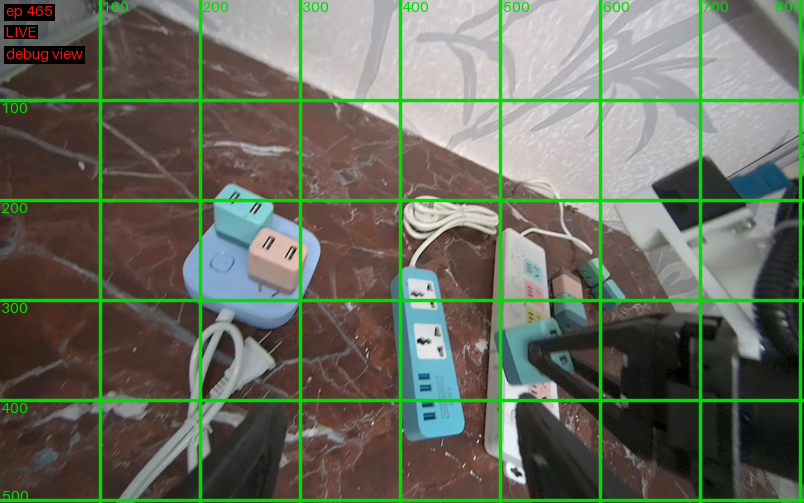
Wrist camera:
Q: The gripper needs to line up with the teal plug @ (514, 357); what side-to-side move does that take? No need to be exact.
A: right by 9 cm
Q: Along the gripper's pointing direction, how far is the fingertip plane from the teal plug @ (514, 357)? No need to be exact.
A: 10 cm
